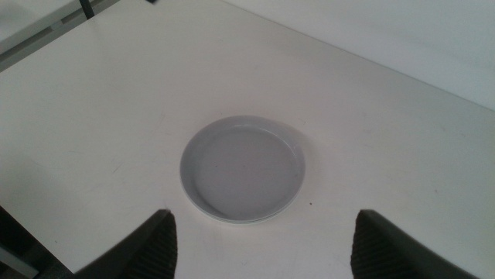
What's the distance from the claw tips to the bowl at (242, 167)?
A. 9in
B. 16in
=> B
